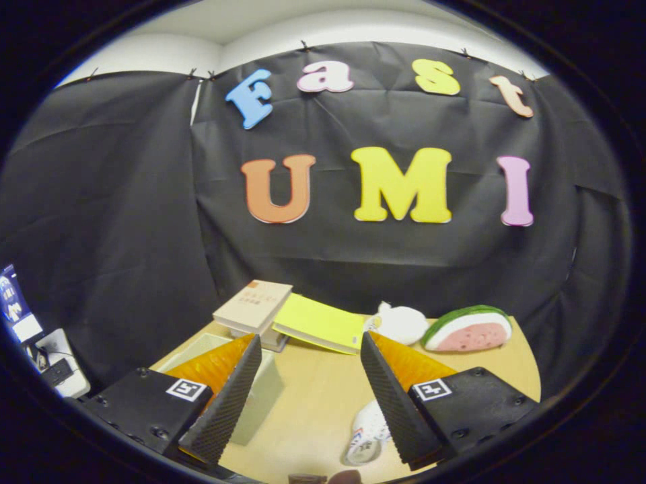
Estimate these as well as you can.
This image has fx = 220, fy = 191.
The estimated depth of the white plush toy at [402, 323] from the camera is 0.528 metres.
Measured from the camera, the surface at [359, 245] is 0.800 metres away.
The smooth yellow folder at [321, 323] and the tan-covered book at [254, 306] are 0.205 metres apart.
